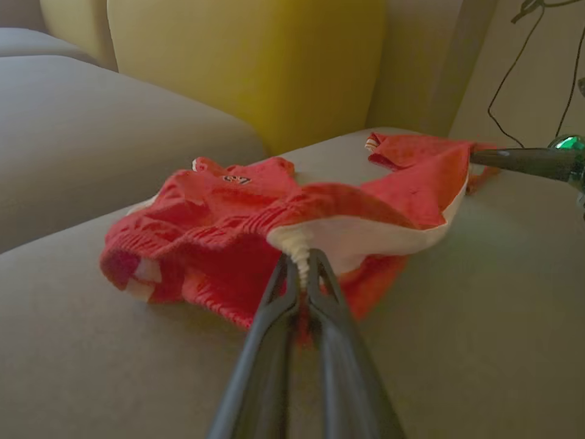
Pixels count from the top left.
Looking through the camera, the yellow back cushion at (247, 61) is about 715 mm away.
The depth at the point at (136, 184) is 511 mm.
From the viewpoint of this photo, the point at (145, 157) is 531 mm away.
